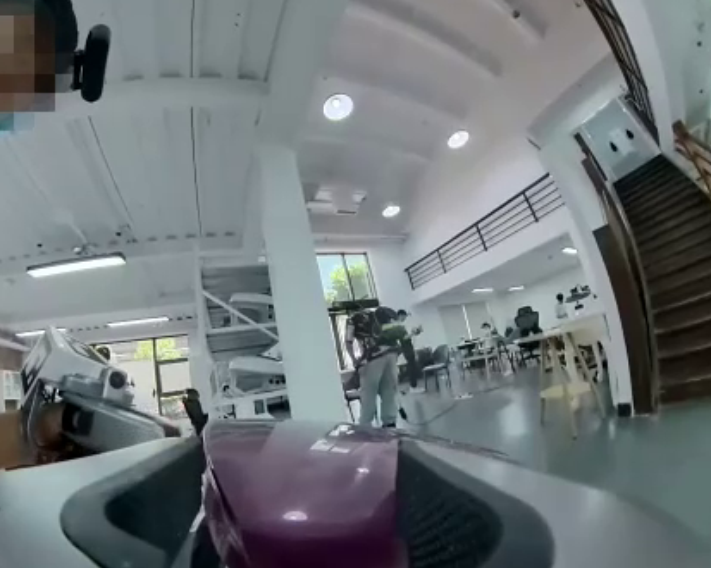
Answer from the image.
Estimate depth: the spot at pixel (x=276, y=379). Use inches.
58.0 inches.
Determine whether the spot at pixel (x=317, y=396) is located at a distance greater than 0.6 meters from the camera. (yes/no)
Yes.
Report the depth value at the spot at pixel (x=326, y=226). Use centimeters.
772.6 centimeters.
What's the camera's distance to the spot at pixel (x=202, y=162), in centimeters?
187.2 centimeters.
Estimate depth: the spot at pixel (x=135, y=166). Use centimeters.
157.9 centimeters.
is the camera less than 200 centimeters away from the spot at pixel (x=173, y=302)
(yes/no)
No.
